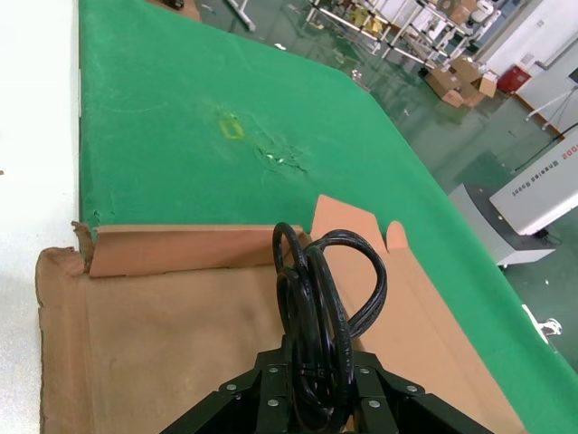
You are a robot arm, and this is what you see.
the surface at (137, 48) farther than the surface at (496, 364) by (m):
0.064
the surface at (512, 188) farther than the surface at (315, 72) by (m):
1.308
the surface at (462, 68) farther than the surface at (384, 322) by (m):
3.967
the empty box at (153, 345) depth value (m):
0.250
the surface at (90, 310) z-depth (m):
0.244
